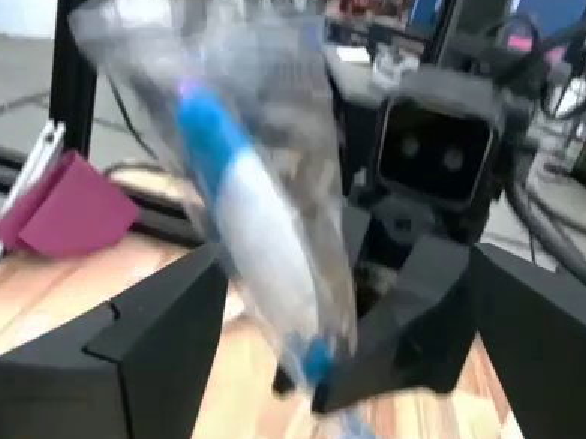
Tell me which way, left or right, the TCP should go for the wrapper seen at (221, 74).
Left.
